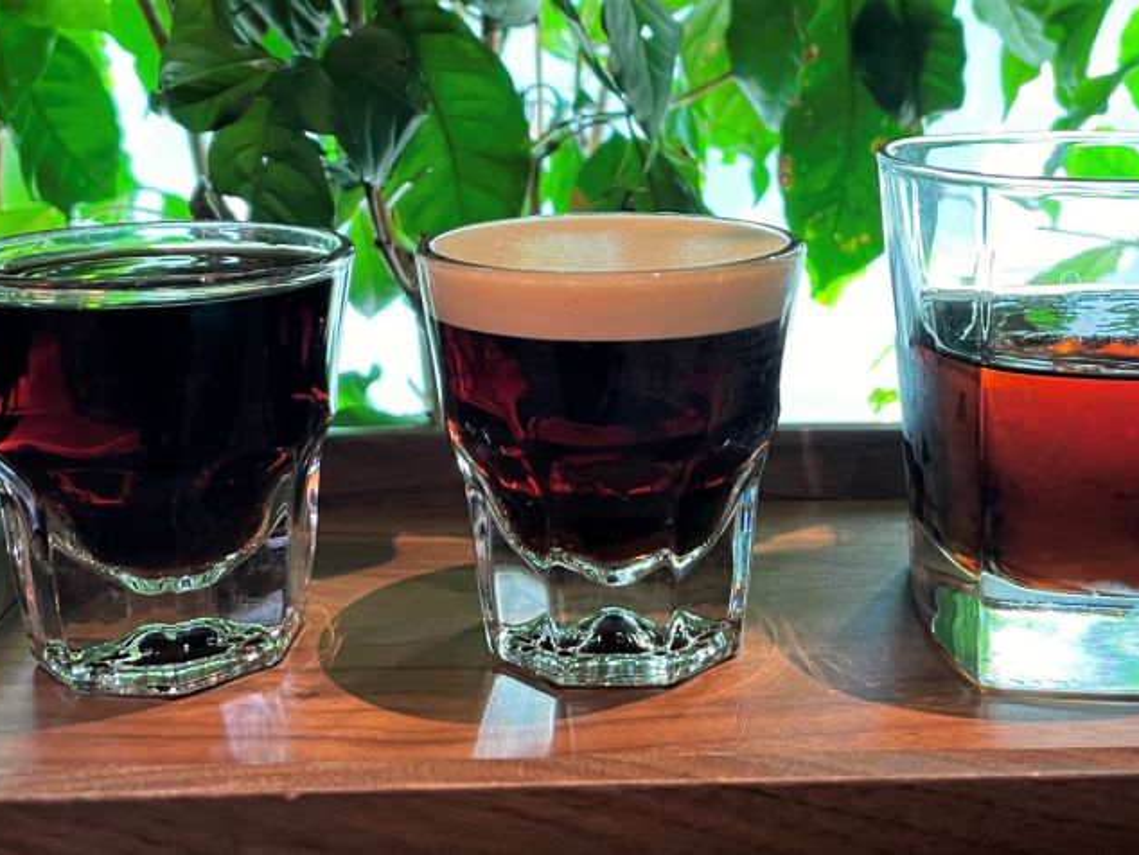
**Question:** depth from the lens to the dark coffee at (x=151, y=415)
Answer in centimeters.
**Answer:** 43 cm

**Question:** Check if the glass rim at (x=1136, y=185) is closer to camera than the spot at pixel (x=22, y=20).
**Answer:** yes

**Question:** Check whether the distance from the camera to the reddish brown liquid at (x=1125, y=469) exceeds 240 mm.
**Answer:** yes

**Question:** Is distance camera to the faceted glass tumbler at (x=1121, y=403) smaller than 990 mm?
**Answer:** yes

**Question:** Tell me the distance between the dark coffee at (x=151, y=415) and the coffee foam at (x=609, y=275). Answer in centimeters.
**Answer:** 9 cm

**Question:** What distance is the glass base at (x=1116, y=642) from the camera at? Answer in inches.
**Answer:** 17 in

